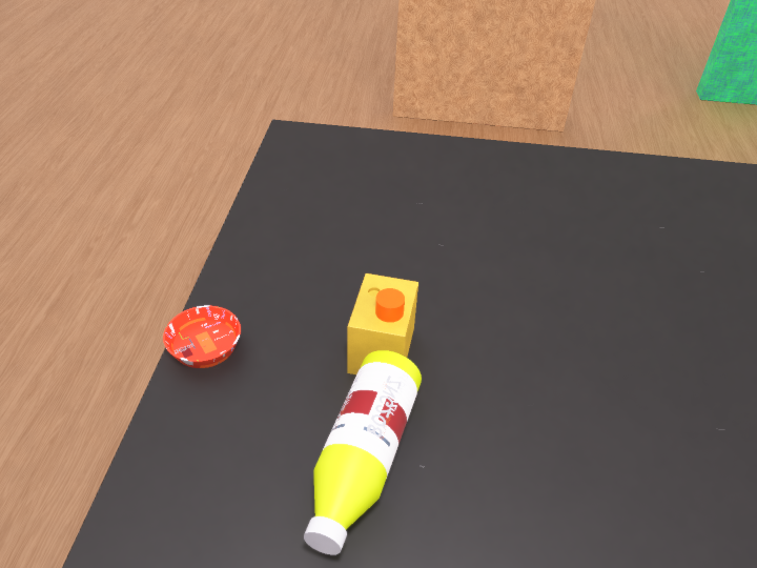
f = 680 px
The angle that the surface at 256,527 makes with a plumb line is 90°.
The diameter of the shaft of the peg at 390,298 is 1.0 in.
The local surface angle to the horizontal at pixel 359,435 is 1°.
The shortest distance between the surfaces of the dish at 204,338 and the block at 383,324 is 4.4 in.
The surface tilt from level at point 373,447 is 31°.
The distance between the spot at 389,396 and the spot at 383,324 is 2.9 in.
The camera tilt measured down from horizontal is 43°.
